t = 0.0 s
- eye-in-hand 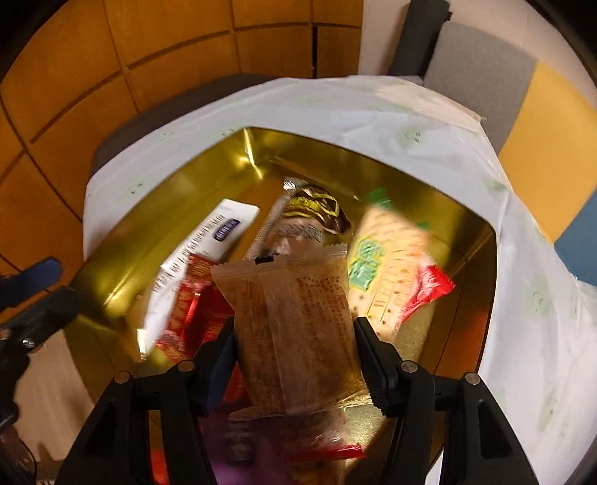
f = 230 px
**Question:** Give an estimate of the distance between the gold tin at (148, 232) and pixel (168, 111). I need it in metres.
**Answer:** Approximately 0.441 metres

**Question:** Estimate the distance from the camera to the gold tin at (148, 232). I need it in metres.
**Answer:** Approximately 0.188 metres

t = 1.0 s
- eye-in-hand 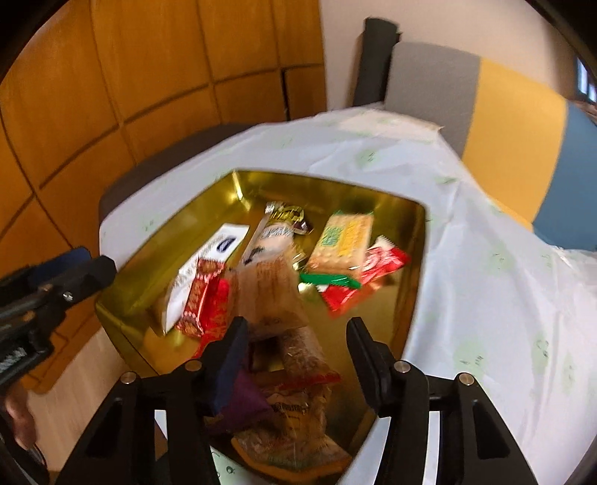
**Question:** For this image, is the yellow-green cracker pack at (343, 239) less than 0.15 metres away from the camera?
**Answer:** No

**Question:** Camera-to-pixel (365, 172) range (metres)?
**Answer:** Approximately 0.353 metres

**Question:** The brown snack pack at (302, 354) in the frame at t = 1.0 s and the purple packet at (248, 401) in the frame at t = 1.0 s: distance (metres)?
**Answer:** Approximately 0.050 metres

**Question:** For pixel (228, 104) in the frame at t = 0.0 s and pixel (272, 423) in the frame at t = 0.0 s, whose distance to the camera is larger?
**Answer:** Pixel (228, 104) in the frame at t = 0.0 s

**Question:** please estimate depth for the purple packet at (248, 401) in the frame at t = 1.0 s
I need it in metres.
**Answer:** Approximately 0.121 metres

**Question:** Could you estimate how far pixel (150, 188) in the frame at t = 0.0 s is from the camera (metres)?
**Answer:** Approximately 0.252 metres

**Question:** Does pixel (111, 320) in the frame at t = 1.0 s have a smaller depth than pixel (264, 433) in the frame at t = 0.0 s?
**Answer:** No

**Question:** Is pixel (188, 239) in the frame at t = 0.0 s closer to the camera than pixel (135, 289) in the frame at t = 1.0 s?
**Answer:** Yes

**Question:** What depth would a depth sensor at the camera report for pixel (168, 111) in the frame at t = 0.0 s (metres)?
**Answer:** Approximately 0.411 metres

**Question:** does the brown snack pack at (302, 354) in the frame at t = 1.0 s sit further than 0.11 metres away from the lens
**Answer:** Yes

